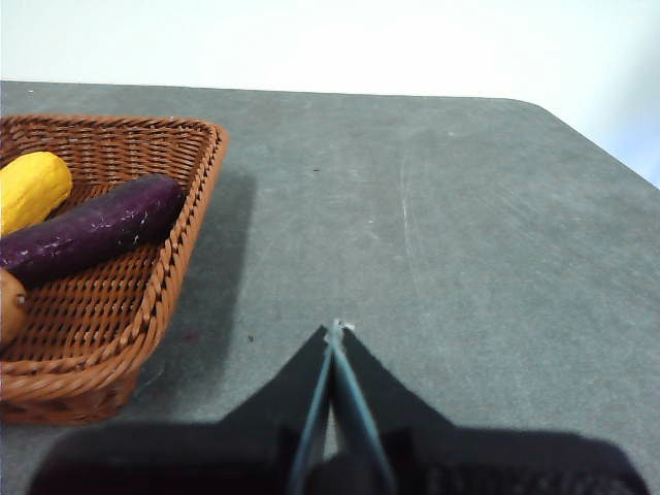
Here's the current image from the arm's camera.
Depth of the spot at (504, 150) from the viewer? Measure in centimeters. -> 56.7 cm.
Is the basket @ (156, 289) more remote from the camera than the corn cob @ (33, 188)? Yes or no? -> No.
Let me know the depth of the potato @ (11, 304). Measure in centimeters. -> 21.9 cm.
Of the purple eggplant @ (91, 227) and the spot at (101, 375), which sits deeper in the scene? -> The purple eggplant @ (91, 227).
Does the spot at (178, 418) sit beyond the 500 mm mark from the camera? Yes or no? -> No.
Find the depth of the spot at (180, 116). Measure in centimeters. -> 58.3 cm.
